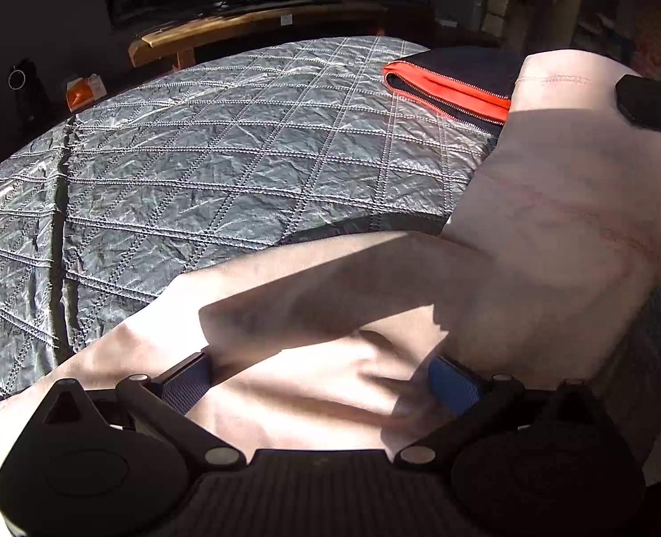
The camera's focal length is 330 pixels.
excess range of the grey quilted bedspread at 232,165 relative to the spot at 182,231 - 4.3 centimeters
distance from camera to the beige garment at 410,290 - 15.5 centimeters
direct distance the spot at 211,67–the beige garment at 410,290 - 43.1 centimeters
